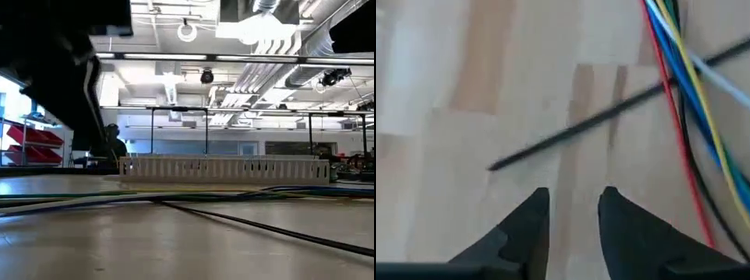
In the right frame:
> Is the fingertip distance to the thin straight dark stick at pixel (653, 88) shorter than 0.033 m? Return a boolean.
False
